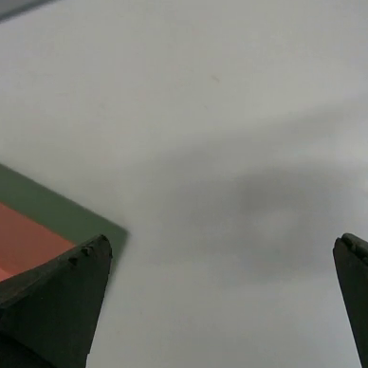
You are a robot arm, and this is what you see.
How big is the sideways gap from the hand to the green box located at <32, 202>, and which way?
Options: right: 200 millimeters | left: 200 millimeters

left: 200 millimeters

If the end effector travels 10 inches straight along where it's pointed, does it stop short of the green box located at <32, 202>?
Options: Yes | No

No

